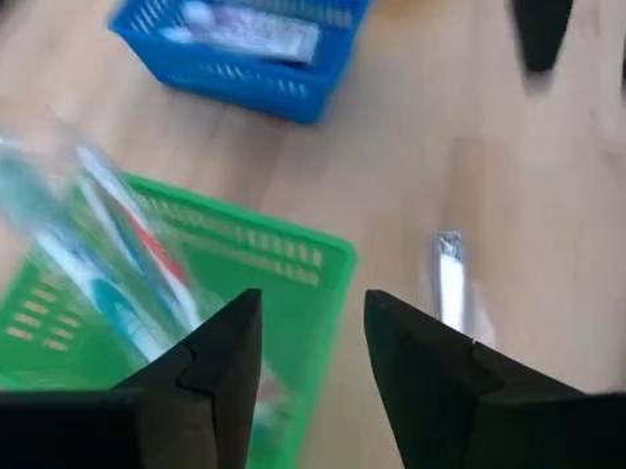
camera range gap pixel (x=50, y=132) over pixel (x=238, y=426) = 8.3 inches
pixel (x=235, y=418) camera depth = 2.9 inches
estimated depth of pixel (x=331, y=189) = 10.8 inches
